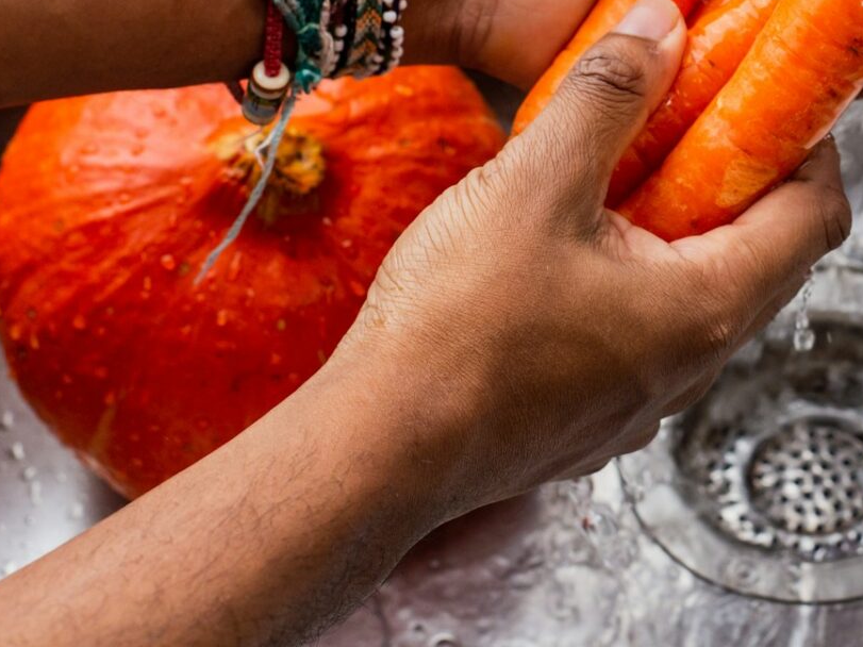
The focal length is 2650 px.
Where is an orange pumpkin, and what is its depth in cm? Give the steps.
Location: (160, 225)
Edge pixels: (11, 366), (478, 94)
Span in the image = sqrt((478 - 11)^2 + (366 - 94)^2) = 540 px
True span: about 16.0 cm
Depth = focal length * true span / span in the image = 2650 * 16.0 / 540 = 78.5 cm
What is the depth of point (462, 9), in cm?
81.4
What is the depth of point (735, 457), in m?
0.869
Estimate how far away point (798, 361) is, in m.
0.890
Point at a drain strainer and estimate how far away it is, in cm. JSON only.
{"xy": [832, 450], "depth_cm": 87.0}
